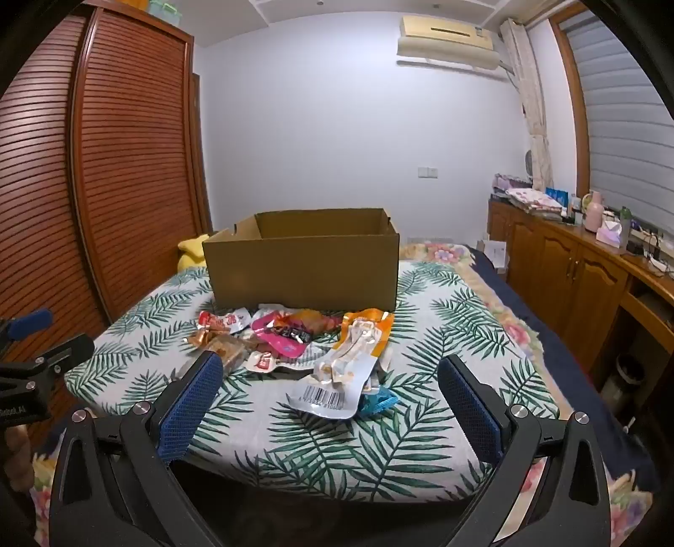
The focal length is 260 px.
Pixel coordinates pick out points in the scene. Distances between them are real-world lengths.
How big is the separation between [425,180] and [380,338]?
79.77 inches

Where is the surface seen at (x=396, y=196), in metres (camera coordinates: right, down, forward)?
(0.548, -0.692, 2.038)

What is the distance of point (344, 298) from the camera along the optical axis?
395mm

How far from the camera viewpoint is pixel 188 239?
117.3 cm

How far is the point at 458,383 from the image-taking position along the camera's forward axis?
0.280ft

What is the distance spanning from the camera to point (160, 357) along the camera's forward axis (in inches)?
11.92

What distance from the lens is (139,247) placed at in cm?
82.5

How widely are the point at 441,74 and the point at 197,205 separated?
2129 mm

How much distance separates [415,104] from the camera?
1.679 metres

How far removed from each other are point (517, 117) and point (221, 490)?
2.808m

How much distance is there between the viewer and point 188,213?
116.5 cm

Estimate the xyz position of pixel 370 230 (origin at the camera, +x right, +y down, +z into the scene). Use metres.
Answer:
(0.089, -0.109, 0.572)

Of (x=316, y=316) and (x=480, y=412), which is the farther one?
(x=316, y=316)

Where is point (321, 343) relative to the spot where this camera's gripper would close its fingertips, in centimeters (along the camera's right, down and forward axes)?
(-1.2, 4.1, 17.4)

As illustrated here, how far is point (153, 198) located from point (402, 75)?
201.0cm

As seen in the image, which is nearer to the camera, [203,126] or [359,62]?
[359,62]

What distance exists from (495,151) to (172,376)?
2.525m

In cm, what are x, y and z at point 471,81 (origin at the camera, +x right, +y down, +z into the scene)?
(121.0, -169.8, 149.2)

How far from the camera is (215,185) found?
2127 millimetres

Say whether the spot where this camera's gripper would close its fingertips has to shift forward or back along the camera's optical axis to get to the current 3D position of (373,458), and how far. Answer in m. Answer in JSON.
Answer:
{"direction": "forward", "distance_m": 0.046}

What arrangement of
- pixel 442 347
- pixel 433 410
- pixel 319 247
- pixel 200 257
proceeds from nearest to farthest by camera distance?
1. pixel 433 410
2. pixel 442 347
3. pixel 319 247
4. pixel 200 257

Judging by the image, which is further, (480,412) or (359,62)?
(359,62)

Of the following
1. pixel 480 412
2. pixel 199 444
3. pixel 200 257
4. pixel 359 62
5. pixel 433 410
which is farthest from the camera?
pixel 359 62

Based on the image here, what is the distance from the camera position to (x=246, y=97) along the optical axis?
1.756 meters

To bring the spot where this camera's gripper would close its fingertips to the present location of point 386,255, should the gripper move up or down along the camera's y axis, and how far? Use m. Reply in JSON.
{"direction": "up", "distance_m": 0.070}

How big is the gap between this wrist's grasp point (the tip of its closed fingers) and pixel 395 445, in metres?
0.134

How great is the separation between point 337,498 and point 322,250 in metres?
0.302
